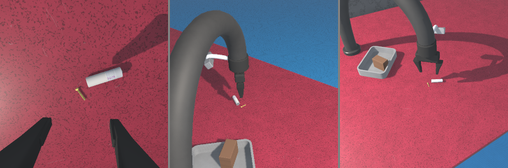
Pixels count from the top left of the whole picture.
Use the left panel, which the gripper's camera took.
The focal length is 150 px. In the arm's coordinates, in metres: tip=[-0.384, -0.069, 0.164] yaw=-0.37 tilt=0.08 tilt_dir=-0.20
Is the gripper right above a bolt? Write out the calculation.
Bolt: at (80, 93)
Where the gripper would land: (81, 91)
Gap right in the image ~ -0.002 m
Gap up in the image ~ -0.001 m
Image right, in the arm's axes = (cos(yaw), sin(yaw)) = (cos(-0.37), sin(-0.37)) = (0.932, -0.362)
Image up, in the arm's axes = (-sin(yaw), cos(yaw)) = (0.362, 0.932)
Move = gap right * image right + gap up * image up = -0.002 * (0.932, -0.362) + (-0.001) * (0.362, 0.932) = (-0.002, 0.000) m
Goal = tip + move = (-0.384, -0.069) + (-0.002, 0.000) = (-0.386, -0.069) m
Length of the move = sqrt((-0.002)**2 + 0.000**2) = 0.002 m
Lined up (within 0.02 m)? 0.002 < 0.02, so yes
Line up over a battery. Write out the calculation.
Battery: at (104, 77)
Where the gripper would land: (81, 91)
Gap right in the image ~ 0.031 m
Gap up in the image ~ 0.028 m
Image right, in the arm's axes = (cos(yaw), sin(yaw)) = (cos(-0.37), sin(-0.37)) = (0.932, -0.362)
Image up, in the arm's axes = (-sin(yaw), cos(yaw)) = (0.362, 0.932)
Move = gap right * image right + gap up * image up = 0.031 * (0.932, -0.362) + 0.028 * (0.362, 0.932) = (0.039, 0.015) m
Goal = tip + move = (-0.384, -0.069) + (0.039, 0.015) = (-0.345, -0.054) m
Length of the move = sqrt(0.039**2 + 0.015**2) = 0.042 m
Lined up before the move (within 0.02 m)? 0.042 >= 0.02, so no
